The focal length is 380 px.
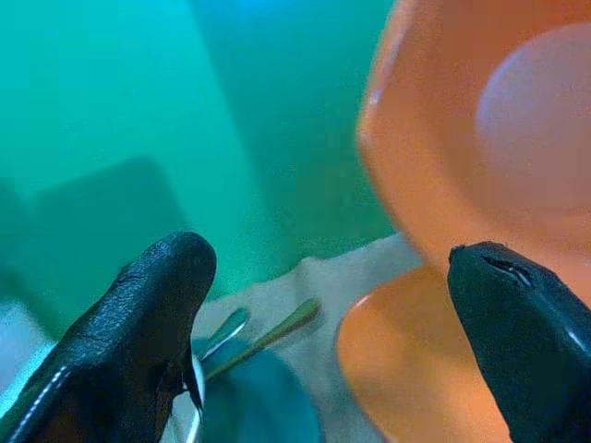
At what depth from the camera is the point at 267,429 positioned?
10.47 inches

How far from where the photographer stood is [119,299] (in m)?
0.07

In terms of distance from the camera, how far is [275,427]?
0.864 feet

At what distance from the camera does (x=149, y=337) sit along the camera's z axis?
0.07m

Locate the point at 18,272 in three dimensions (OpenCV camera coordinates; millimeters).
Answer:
(-298, 51, 398)

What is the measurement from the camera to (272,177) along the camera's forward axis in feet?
1.33

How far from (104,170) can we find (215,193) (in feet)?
0.36

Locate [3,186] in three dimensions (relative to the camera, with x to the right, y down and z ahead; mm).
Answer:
(-288, -37, 365)

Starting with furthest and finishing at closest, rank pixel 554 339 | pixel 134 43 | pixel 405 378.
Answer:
pixel 134 43 > pixel 405 378 > pixel 554 339

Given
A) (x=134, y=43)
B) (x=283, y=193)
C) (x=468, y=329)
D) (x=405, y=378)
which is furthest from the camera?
(x=283, y=193)

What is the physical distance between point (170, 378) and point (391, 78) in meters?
0.14

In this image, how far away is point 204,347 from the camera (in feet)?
1.10

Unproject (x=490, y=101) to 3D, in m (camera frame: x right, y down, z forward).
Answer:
(0.107, -0.068, 0.207)

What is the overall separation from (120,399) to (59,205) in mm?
388

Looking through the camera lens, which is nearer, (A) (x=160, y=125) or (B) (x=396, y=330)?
(B) (x=396, y=330)

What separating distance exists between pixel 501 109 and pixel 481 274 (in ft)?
0.53

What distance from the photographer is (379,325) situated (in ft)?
0.99

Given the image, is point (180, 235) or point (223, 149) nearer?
point (180, 235)

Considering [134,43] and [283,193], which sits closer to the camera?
[134,43]

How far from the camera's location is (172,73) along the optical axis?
35.3 centimetres

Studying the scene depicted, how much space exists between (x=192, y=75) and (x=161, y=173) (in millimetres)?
104

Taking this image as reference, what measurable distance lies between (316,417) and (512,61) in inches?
9.72

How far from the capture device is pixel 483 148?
0.21 metres
